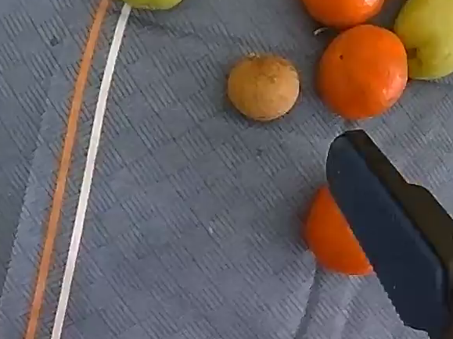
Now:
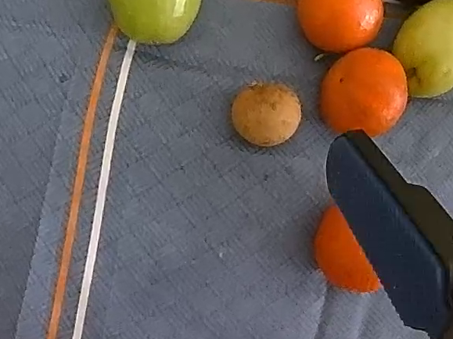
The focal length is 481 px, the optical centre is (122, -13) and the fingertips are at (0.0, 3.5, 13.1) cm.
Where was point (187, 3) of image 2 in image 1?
out of view
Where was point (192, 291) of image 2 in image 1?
[179, 267]
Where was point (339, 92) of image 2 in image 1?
[338, 69]
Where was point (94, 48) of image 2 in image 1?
[87, 10]
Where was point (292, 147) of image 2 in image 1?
[287, 122]
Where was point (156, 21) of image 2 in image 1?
out of view
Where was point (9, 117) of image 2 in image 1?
out of view
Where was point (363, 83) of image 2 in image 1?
[363, 61]
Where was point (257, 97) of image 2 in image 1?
[256, 69]
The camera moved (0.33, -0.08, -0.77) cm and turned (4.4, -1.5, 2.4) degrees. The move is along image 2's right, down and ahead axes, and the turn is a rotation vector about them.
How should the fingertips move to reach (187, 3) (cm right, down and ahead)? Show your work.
In image 1: out of view, so can't triangulate
Depth: about 18.2 cm
Right of the camera = (x - centre x) * depth / focal length = (187 - 122) * 18.2 / 481 = 2.5 cm
Down from the camera = (y - centre y) * depth / focal length = (3 - (-13)) * 18.2 / 481 = 0.6 cm
Offset = (right, down, depth) - fingertips = (2.5, 0.6, 18.2) - (0.0, 3.5, 13.1) = (2.5, -2.9, 5.1) cm
If I closed now, would that point be between the fingertips? no
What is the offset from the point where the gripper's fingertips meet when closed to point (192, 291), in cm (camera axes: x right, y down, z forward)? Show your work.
In image 1: (179, 267)
Lens distortion: too large to triangulate
Depth: about 15.7 cm
Right of the camera: about 2.7 cm
Down from the camera: about 11.7 cm
Offset = (right, down, depth) - fingertips = (2.7, 11.7, 15.7) - (0.0, 3.5, 13.1) = (2.7, 8.2, 2.6) cm
If I closed now, would that point be between the fingertips? no
